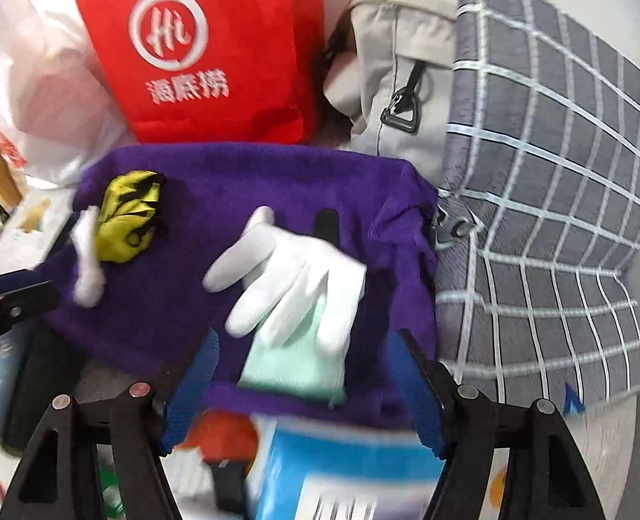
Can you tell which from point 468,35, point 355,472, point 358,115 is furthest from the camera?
point 358,115

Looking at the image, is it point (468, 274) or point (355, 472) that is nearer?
point (355, 472)

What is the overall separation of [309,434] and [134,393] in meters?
0.08

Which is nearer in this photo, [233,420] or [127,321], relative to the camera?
[233,420]

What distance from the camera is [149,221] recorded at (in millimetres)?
211

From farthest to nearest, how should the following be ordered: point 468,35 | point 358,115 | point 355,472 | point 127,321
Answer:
point 358,115 > point 127,321 > point 468,35 > point 355,472

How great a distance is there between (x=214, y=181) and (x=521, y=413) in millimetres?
287

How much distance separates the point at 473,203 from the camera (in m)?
0.17

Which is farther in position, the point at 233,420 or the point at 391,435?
the point at 233,420

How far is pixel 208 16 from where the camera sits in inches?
6.26

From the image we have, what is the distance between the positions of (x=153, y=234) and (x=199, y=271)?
0.192ft

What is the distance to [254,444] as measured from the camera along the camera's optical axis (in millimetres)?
156

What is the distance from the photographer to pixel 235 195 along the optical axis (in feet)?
0.84

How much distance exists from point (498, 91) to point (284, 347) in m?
0.20

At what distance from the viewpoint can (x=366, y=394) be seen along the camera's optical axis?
13.7 cm

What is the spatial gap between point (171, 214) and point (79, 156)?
0.605 ft

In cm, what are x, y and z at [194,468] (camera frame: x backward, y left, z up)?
(-14.5, 8.2, -14.1)

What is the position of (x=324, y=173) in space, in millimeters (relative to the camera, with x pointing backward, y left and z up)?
(-247, -5, 75)

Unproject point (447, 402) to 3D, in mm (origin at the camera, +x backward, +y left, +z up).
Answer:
(-69, -36, -40)

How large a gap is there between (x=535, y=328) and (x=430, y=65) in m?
0.21

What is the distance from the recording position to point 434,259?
18.3 cm

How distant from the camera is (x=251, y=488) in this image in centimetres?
14.0

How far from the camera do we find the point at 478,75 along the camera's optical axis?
5.05 inches
